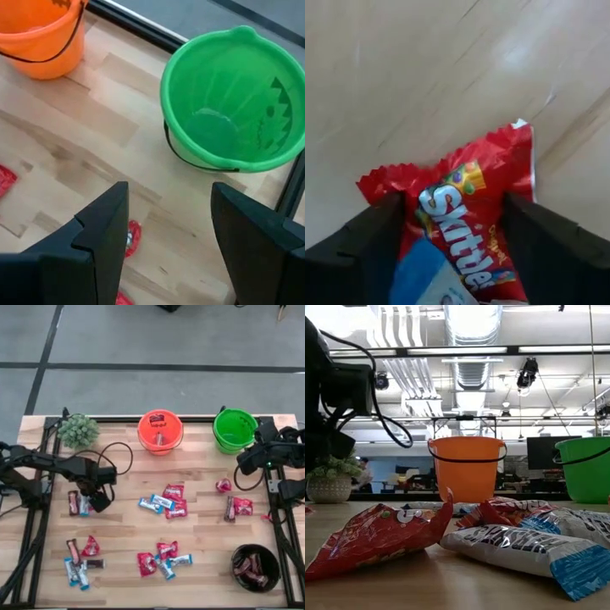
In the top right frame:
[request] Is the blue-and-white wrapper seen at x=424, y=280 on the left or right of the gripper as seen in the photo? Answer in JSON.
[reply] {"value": "left"}
